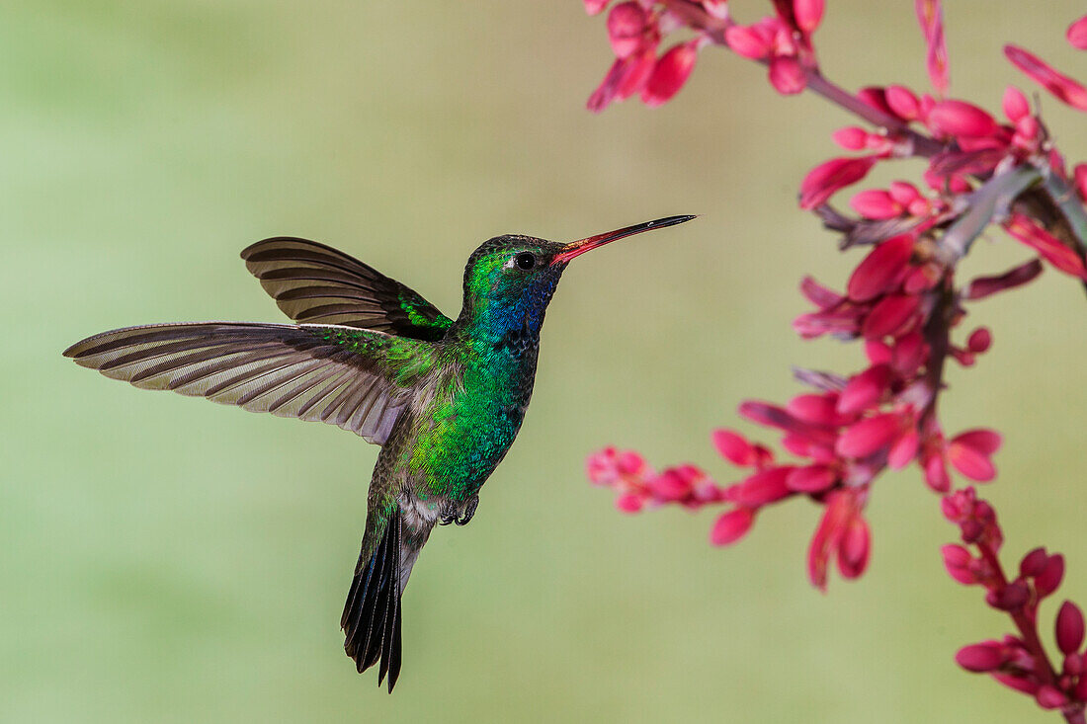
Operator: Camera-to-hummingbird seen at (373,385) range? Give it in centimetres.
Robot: 23.1
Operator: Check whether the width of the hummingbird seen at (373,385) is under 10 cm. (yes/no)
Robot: yes
